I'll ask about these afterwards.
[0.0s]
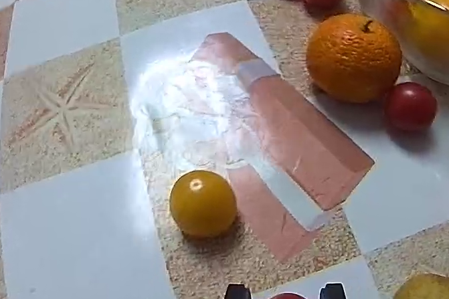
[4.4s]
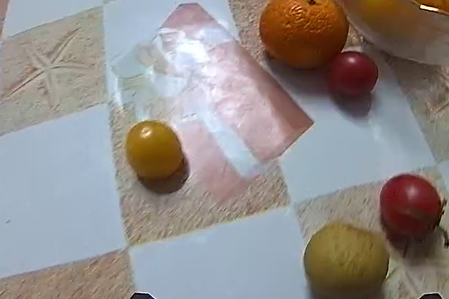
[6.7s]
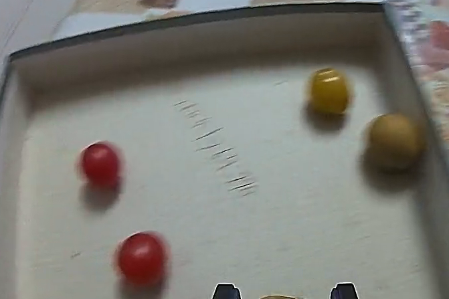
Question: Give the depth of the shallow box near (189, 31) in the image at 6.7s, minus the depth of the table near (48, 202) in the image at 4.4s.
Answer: 5.0 cm.

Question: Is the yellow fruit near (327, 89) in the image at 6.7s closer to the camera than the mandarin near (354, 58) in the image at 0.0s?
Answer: Nope.

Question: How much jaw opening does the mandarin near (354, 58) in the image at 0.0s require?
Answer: About 3.7 cm.

